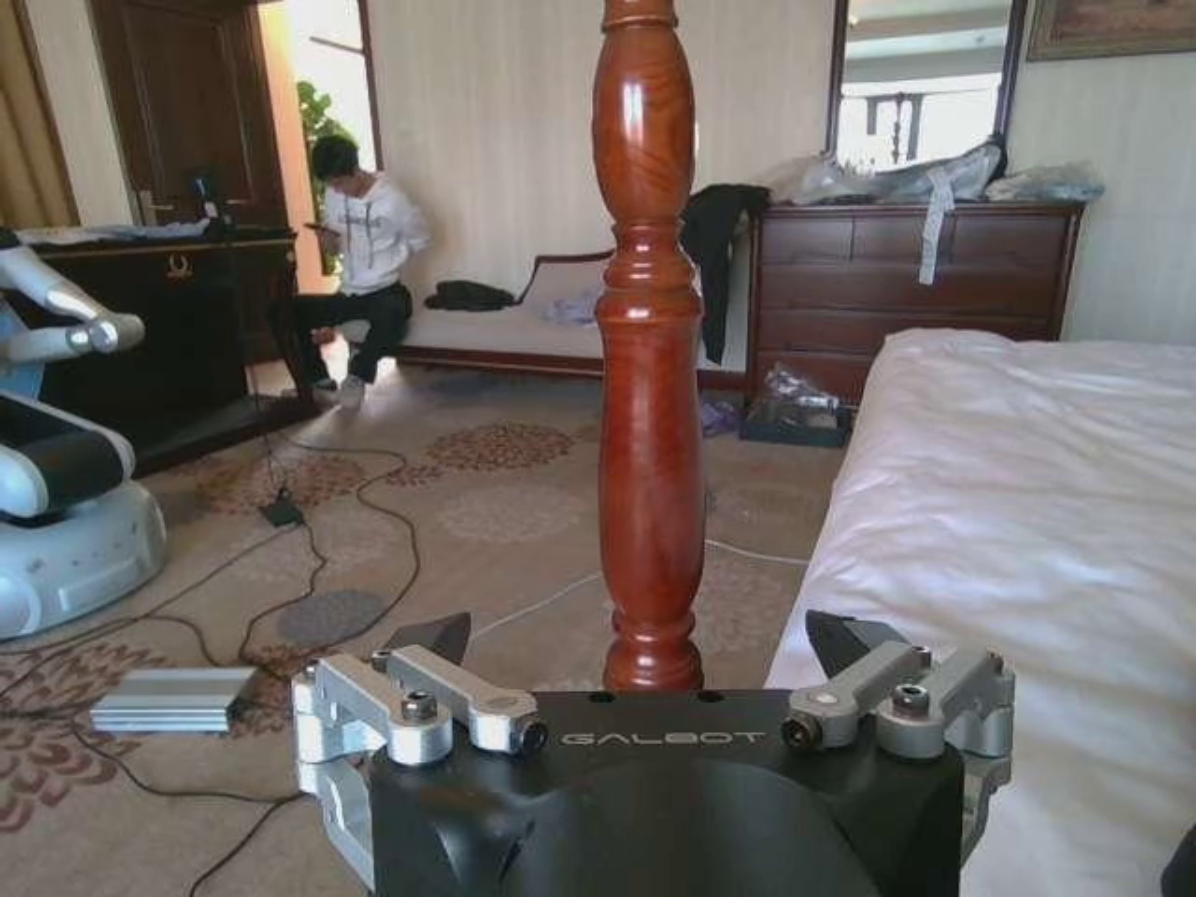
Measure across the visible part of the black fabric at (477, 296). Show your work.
Real size ≈ 42.5 cm
Opposite edges: (434, 293), (515, 299)
Size in pixels = sqrt((515 - 434)^2 + (299 - 293)^2) = 81 px
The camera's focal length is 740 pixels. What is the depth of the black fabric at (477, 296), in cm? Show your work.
Depth = focal length * real size / size in pixels = 740 * 42.5 / 81 = 388.3 cm
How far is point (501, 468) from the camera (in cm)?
269.3
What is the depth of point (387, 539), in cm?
213.0
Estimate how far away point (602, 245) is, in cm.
376.4
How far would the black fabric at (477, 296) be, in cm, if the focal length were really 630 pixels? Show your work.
Depth = focal length * real size / size in pixels = 630 * 42.5 / 81 = 330.6 cm
